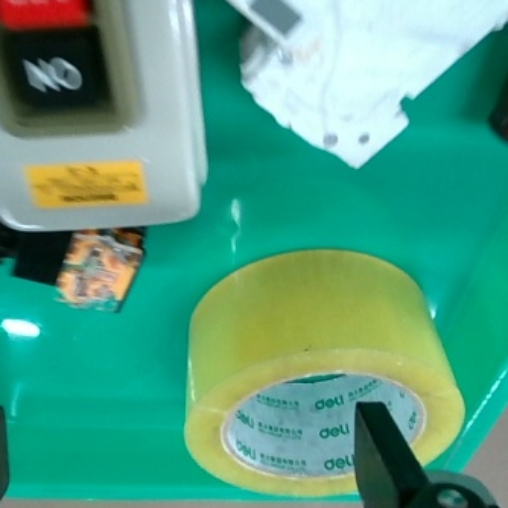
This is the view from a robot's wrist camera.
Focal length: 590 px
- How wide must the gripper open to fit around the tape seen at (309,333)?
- 10.0 centimetres
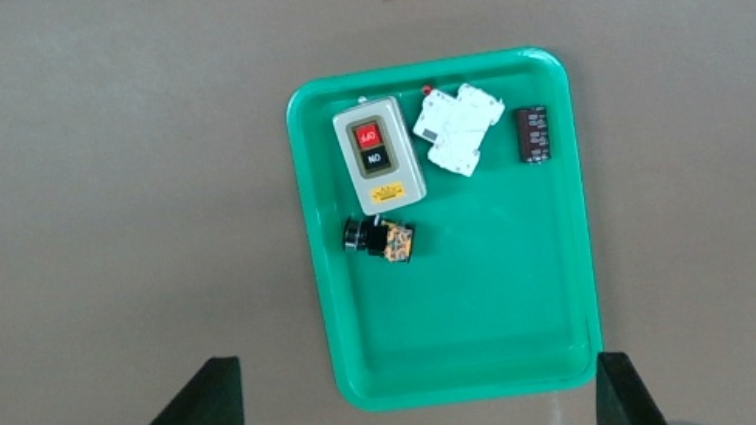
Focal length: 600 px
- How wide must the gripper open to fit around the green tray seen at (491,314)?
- 26.0 centimetres
